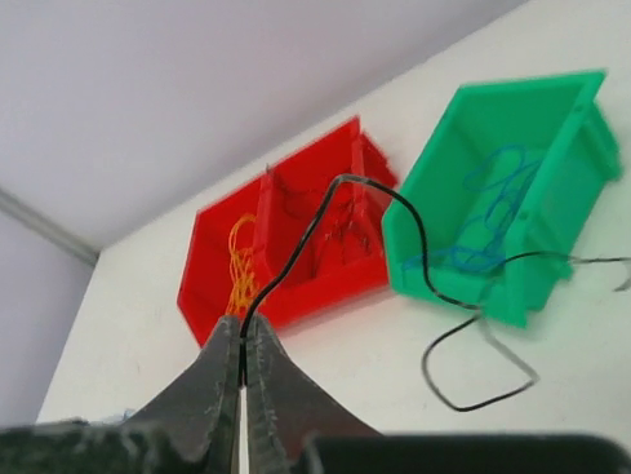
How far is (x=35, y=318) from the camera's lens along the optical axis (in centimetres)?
95.1

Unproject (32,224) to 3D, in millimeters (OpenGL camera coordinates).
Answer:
(-539, 27, -995)

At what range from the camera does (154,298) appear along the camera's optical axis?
2.639 feet

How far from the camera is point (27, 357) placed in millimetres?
915

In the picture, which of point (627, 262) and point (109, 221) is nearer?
point (627, 262)

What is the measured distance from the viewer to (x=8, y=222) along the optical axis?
0.966 metres

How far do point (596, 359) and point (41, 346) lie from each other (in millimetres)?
886

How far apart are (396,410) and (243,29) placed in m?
0.503

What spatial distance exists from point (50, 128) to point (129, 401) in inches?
17.83

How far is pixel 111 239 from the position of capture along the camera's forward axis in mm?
1047

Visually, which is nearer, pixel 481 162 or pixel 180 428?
pixel 180 428

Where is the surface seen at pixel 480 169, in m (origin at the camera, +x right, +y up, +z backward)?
(0.141, 0.059, -0.509)

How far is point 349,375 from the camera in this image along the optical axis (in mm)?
498

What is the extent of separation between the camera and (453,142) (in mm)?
490

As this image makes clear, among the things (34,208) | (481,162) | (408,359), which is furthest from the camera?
(34,208)

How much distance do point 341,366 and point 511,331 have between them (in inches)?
6.02

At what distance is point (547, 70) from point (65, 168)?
736mm

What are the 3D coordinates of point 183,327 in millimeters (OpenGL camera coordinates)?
(-174, -116, -704)

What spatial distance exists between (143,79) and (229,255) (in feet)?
0.952

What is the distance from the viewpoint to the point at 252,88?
773mm

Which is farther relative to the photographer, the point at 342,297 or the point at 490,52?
the point at 490,52

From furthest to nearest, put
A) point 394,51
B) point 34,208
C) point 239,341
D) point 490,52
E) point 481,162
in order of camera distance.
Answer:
point 34,208 > point 394,51 > point 490,52 > point 481,162 > point 239,341

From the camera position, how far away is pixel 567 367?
391 millimetres
